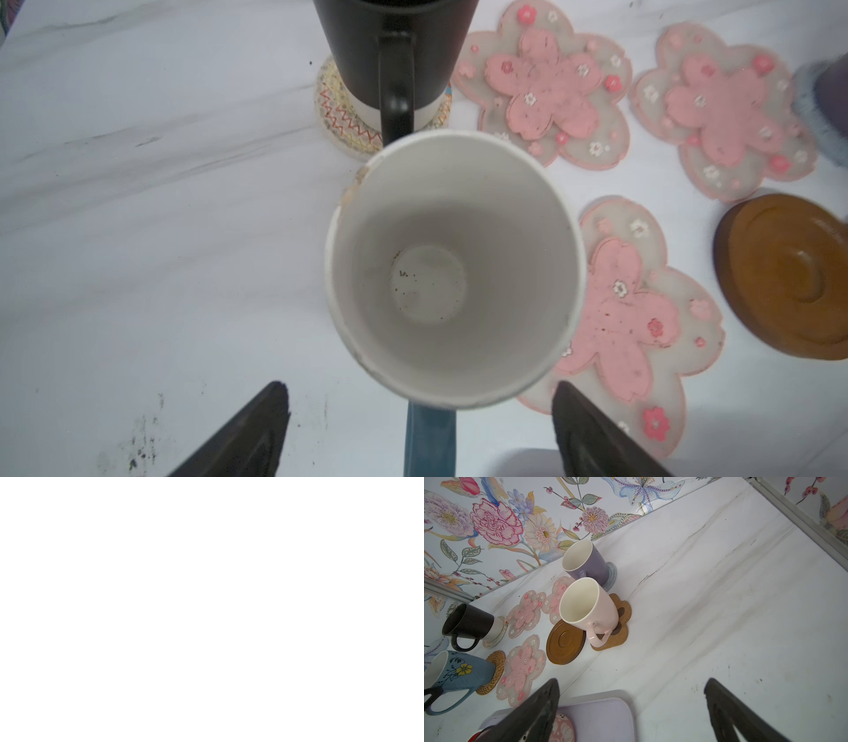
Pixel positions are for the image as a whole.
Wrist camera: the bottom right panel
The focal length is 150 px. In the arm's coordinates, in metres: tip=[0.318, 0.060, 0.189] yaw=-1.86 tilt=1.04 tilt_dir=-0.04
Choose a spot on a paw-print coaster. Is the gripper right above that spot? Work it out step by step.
Paw-print coaster: at (621, 623)
Where the gripper would land: (671, 691)
Error right in the picture ~ -0.087 m
Error up in the picture ~ 0.118 m
Picture right, in the arm's axes = (cos(yaw), sin(yaw)) = (cos(-1.86), sin(-1.86)) = (-0.285, -0.958)
Picture up, in the arm's axes = (-sin(yaw), cos(yaw)) = (0.958, -0.285)
Move = error right * picture right + error up * picture up = -0.087 * (-0.285, -0.958) + 0.118 * (0.958, -0.285) = (0.138, 0.050) m
Goal = tip + move = (0.318, 0.060) + (0.138, 0.050) = (0.456, 0.110) m
Length of the move = sqrt(0.138**2 + 0.050**2) = 0.147 m
Lined up (within 0.02 m)? 0.147 >= 0.02, so no
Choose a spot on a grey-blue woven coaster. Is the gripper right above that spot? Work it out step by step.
Grey-blue woven coaster: at (610, 573)
Where the gripper would land: (671, 691)
Error right in the picture ~ -0.120 m
Error up in the picture ~ 0.257 m
Picture right, in the arm's axes = (cos(yaw), sin(yaw)) = (cos(-1.86), sin(-1.86)) = (-0.285, -0.958)
Picture up, in the arm's axes = (-sin(yaw), cos(yaw)) = (0.958, -0.285)
Move = error right * picture right + error up * picture up = -0.120 * (-0.285, -0.958) + 0.257 * (0.958, -0.285) = (0.280, 0.042) m
Goal = tip + move = (0.318, 0.060) + (0.280, 0.042) = (0.598, 0.102) m
Length of the move = sqrt(0.280**2 + 0.042**2) = 0.283 m
Lined up (within 0.02 m)? 0.283 >= 0.02, so no
